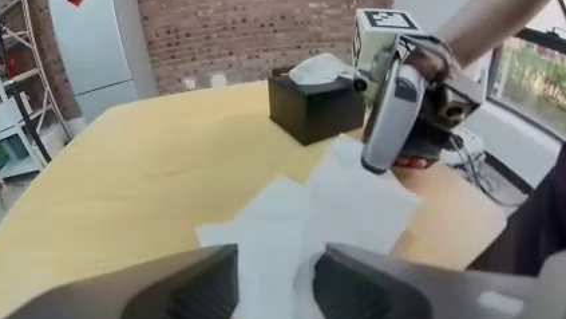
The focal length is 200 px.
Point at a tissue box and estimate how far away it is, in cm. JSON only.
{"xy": [312, 113], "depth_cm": 24.2}
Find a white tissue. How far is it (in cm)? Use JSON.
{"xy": [321, 70], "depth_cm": 26.1}
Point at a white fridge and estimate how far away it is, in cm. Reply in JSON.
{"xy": [107, 10], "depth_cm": 95.5}
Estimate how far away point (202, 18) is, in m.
1.605
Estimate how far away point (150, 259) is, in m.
0.138
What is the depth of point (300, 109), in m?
0.247
